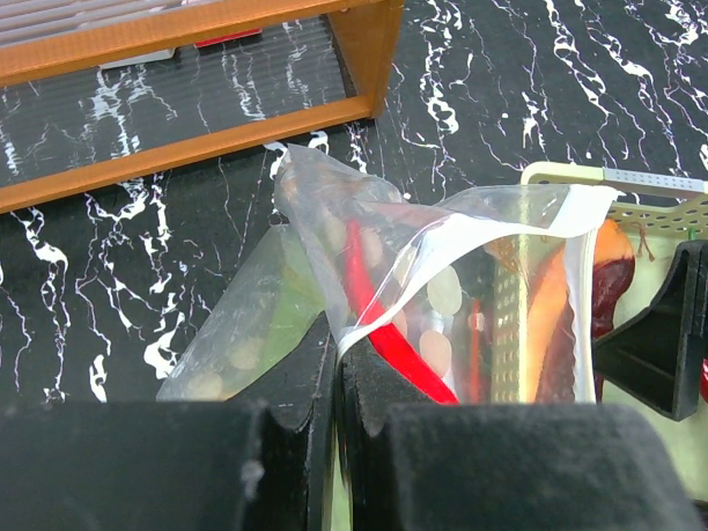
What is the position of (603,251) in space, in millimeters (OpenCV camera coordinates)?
(212, -12, 388)

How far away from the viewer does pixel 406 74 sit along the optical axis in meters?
0.463

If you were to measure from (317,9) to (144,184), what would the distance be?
230 mm

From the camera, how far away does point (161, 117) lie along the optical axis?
433mm

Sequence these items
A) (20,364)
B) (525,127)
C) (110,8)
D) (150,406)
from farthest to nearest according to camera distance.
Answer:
(525,127) > (20,364) > (110,8) > (150,406)

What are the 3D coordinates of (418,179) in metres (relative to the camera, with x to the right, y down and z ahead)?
(0.061, -0.081, 0.432)

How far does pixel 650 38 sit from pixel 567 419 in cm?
61.0

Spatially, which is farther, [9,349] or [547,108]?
[547,108]

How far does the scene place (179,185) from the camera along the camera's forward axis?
416 mm

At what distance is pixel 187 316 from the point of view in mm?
384

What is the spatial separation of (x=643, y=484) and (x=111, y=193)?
1.500 ft

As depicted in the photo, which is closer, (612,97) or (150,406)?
(150,406)

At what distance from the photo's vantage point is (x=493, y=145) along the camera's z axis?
44.7 centimetres

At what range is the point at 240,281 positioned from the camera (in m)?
0.390

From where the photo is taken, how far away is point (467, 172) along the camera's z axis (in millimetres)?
437

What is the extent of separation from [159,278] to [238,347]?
0.329ft

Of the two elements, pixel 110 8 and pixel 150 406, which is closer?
pixel 150 406

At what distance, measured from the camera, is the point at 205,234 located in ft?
1.328

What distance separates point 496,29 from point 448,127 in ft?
0.447

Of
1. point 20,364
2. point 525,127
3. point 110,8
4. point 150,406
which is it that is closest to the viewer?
point 150,406

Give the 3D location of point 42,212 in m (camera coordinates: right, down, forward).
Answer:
(-0.283, -0.048, 0.401)

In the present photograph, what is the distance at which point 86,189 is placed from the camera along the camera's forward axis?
390mm

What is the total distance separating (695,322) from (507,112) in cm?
28.7
